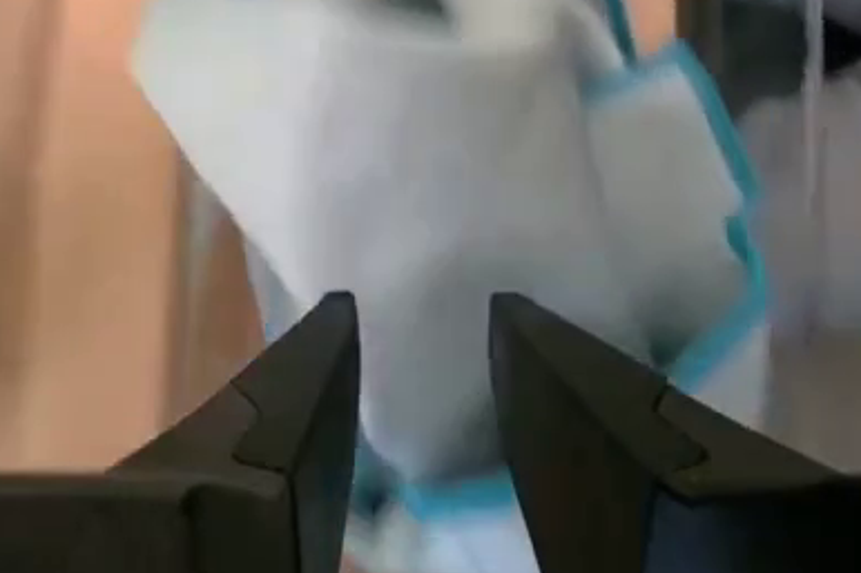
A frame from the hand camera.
Prompt: Give the distance from the end effector fingertips to the pale blue microfiber towel at (422, 168). Answer in centimeters. Answer in a sentence.
Response: The distance separating the pale blue microfiber towel at (422, 168) from the fingertips is 3.3 centimeters.

